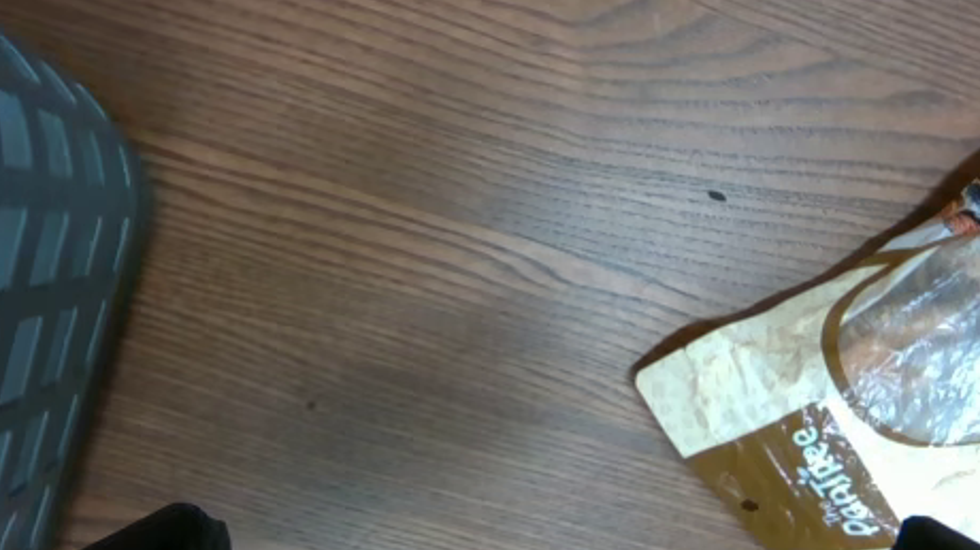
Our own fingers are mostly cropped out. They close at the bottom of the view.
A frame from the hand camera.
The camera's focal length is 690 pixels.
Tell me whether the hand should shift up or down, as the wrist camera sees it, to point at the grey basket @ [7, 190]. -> up
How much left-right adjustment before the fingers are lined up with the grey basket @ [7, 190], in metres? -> 0.145 m left
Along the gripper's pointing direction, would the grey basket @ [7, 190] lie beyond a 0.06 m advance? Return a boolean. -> true
